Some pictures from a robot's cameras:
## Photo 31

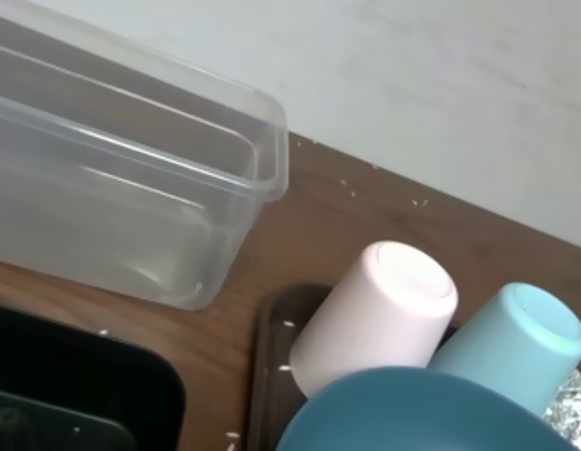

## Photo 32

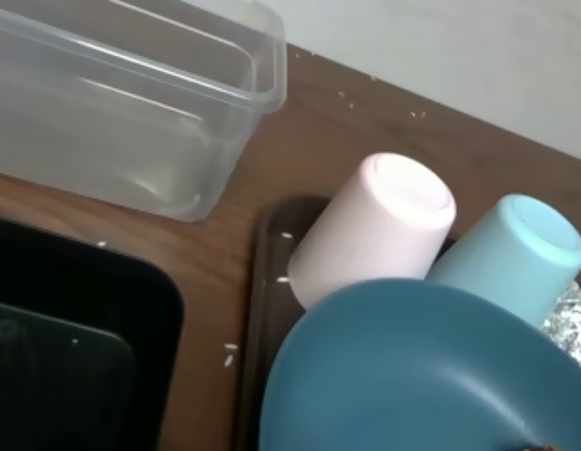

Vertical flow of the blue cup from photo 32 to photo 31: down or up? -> down
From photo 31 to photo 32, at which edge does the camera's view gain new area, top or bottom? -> bottom
